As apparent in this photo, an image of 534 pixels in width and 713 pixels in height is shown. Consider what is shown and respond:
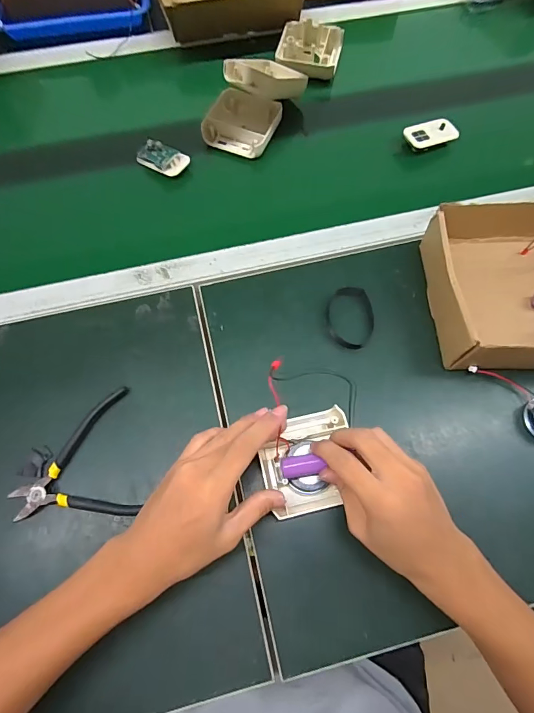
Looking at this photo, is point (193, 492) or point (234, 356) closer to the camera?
point (193, 492)

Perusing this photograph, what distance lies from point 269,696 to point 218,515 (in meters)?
0.18

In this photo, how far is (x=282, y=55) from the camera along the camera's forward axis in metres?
0.58

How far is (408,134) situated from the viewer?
534 millimetres

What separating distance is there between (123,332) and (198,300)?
0.308ft

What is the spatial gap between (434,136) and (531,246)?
19.9cm

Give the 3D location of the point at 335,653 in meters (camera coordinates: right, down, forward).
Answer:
(0.060, 0.259, 0.343)

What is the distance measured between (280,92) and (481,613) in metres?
0.64

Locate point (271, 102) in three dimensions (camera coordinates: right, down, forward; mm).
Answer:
(7, -355, 552)

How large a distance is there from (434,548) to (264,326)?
0.27 meters

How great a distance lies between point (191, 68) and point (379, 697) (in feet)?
2.99

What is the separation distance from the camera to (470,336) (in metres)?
0.38

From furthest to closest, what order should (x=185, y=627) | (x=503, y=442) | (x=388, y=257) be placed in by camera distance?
(x=388, y=257) > (x=503, y=442) > (x=185, y=627)

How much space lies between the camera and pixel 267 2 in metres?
0.59

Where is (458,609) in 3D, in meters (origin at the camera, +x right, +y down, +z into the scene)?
(0.151, 0.199, 0.311)

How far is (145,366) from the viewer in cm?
43.8

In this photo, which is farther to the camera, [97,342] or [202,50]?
[202,50]

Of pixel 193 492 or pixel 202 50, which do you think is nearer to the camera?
pixel 193 492

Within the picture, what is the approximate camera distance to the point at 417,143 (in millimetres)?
532

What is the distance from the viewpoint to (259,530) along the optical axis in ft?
1.24

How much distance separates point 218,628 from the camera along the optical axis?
0.35 m

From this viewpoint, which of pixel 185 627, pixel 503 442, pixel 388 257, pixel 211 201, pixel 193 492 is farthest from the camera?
pixel 211 201

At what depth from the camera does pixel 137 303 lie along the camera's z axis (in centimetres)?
46.2
